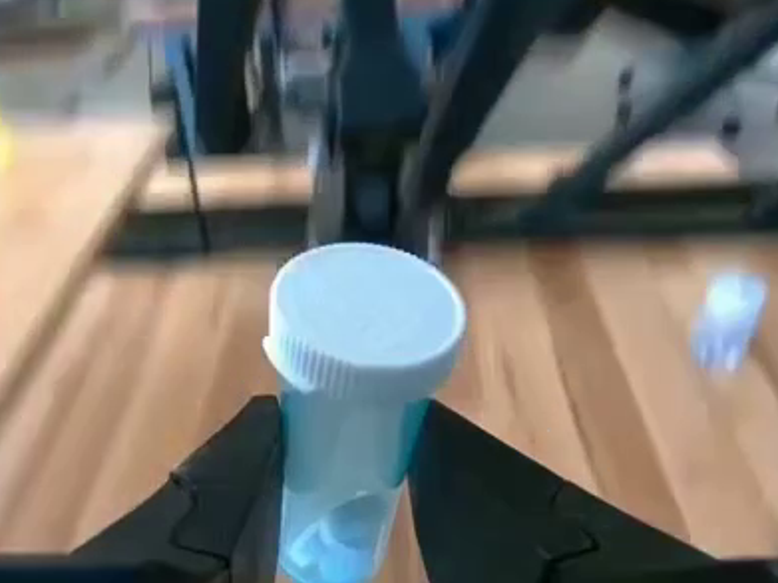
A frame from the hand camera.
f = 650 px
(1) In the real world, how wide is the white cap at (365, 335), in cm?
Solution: 2.7
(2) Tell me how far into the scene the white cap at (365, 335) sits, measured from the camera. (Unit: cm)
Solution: 8.7
